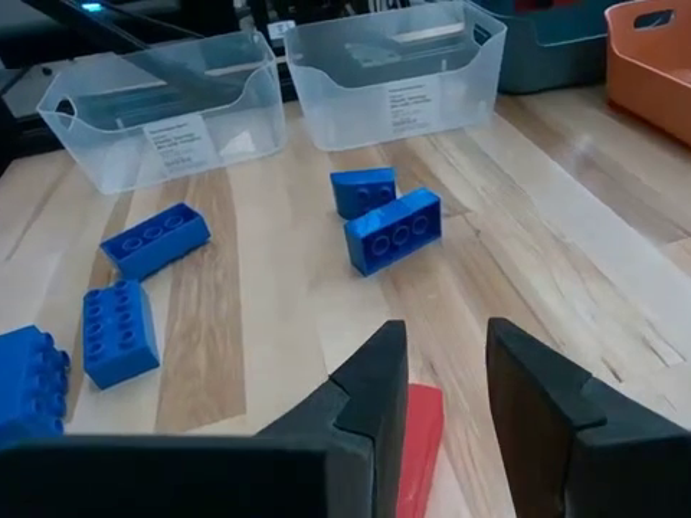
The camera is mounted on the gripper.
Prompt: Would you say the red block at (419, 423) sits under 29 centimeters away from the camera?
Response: yes

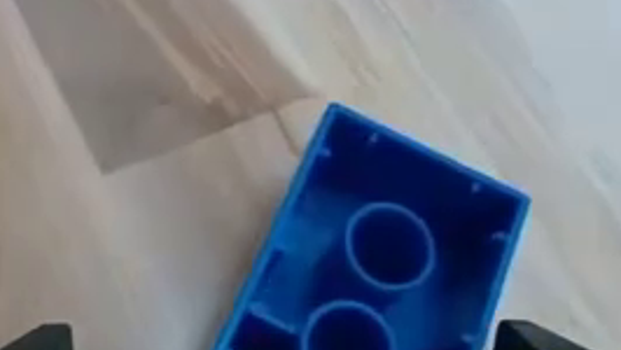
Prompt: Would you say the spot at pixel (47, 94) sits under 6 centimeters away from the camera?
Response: no

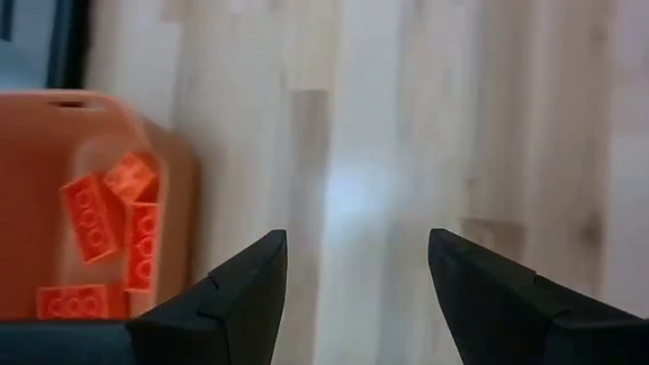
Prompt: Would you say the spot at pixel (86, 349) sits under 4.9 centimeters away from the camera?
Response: yes

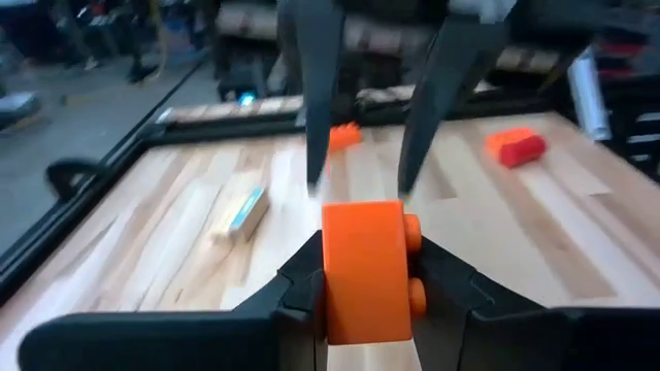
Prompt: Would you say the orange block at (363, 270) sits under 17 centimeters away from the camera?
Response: yes

